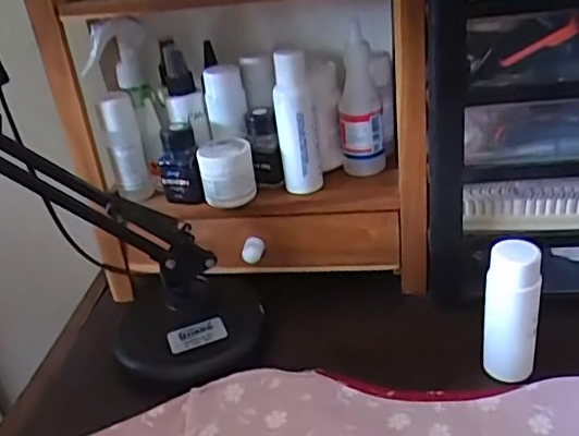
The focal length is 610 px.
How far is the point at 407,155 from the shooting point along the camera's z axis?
0.55 meters

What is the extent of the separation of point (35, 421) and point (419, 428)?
0.32 m

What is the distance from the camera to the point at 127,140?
57.5cm

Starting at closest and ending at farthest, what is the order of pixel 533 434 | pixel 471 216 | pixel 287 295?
pixel 533 434 → pixel 471 216 → pixel 287 295

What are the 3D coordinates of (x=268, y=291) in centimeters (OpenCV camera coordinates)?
(-2.1, 7.3, 60.9)

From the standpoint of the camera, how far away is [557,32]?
469 mm

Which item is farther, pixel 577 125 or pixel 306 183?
pixel 306 183

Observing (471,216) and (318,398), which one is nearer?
(318,398)

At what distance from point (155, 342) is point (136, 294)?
0.212ft

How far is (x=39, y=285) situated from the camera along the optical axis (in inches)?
32.52

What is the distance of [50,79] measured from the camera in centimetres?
53.9

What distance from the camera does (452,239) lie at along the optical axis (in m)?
0.54

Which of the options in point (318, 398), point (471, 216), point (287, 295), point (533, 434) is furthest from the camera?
point (287, 295)

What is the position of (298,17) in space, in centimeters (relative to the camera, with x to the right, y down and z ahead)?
(0.8, -18.3, 55.9)

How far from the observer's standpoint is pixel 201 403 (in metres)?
0.49

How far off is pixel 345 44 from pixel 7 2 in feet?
0.98

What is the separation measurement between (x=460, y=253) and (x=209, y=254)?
0.23m

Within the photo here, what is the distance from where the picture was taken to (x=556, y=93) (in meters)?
0.46

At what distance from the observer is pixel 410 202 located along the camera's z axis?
1.899ft

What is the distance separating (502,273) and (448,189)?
3.34 inches

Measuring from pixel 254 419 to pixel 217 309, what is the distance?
115 mm

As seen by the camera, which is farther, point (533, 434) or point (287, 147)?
point (287, 147)

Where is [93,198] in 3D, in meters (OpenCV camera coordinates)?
(-0.166, -0.016, 0.516)
